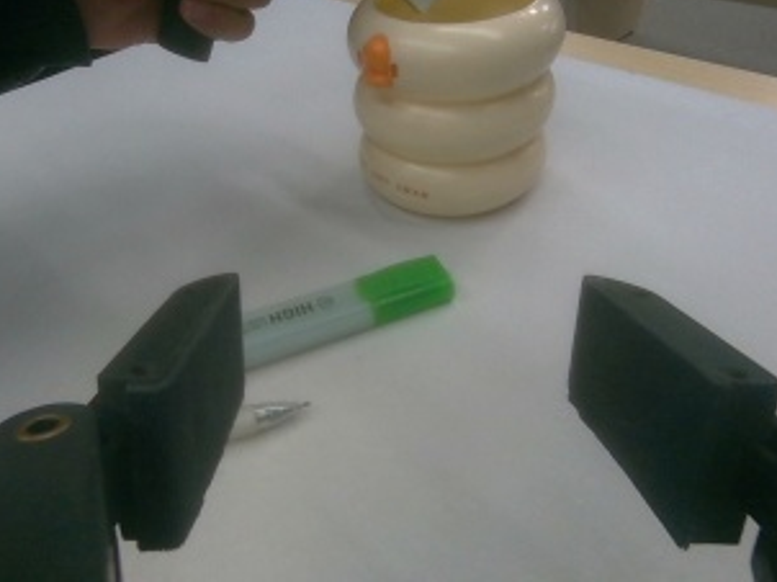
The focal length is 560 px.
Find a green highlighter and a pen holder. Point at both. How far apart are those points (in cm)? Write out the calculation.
Green highlighter: pixel (322, 318), depth ~ 23.7 cm
Pen holder: pixel (454, 91), depth ~ 24.6 cm
Offset across the image ~ 11.4 cm
Depth offset = 24.6 - 23.7 = 0.9 cm
Distance = sqrt(offset across the image**2 + depth offset**2) = sqrt(11.4**2 + 0.9**2) = 11.4 cm
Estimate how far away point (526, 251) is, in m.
0.275
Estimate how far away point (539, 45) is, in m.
0.243
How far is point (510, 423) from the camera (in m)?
0.208
